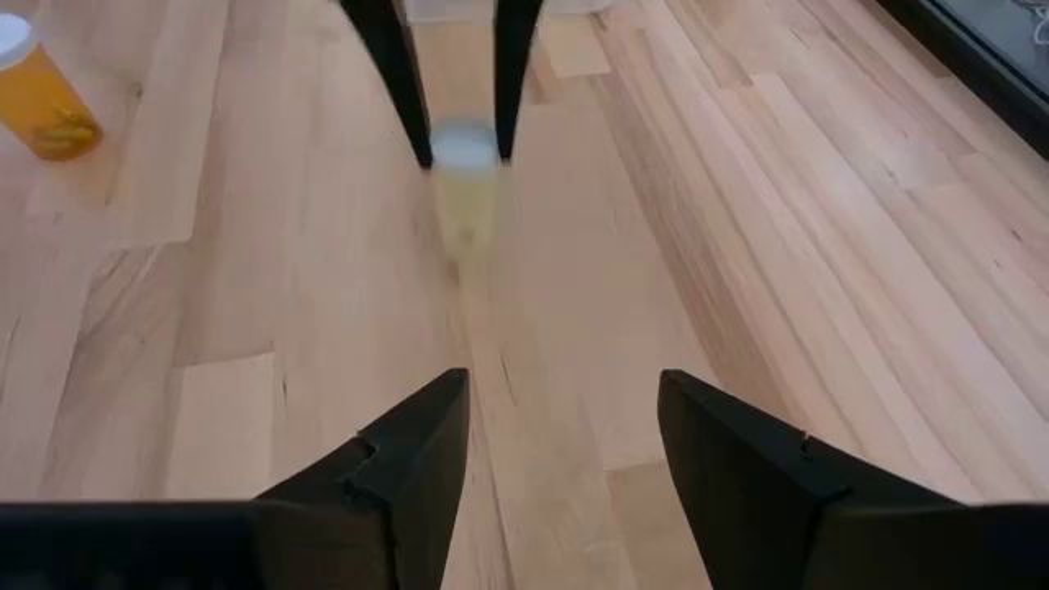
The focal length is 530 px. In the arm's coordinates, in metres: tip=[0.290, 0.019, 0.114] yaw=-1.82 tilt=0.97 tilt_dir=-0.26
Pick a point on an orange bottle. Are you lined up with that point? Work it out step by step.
Orange bottle: pixel (40, 99)
Going straight down, the gripper lands at: (544, 526)
Offset right in the picture ≈ -0.281 m
Offset up in the picture ≈ 0.214 m
Picture right, in the arm's axes = (cos(yaw), sin(yaw)) = (cos(-1.82), sin(-1.82)) = (-0.247, -0.969)
Picture up, in the arm's axes = (-sin(yaw), cos(yaw)) = (0.969, -0.247)
Move = offset right × picture right + offset up × picture up = -0.281 × (-0.247, -0.969) + 0.214 × (0.969, -0.247) = (0.277, 0.219) m
Target = tip + move = (0.290, 0.019) + (0.277, 0.219) = (0.567, 0.238) m
Length of the move = √(0.277² + 0.219²) = 0.353 m
Lined up (within 0.02 m)? 0.353 ≥ 0.02, so no
